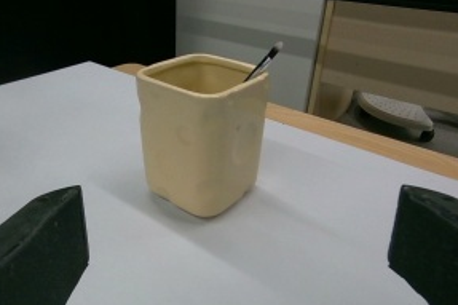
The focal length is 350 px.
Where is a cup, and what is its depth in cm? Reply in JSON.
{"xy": [203, 107], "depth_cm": 22.4}
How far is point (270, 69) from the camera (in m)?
1.53
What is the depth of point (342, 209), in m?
0.30
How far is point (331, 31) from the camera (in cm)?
133.6
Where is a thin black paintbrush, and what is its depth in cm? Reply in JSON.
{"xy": [264, 61], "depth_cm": 25.7}
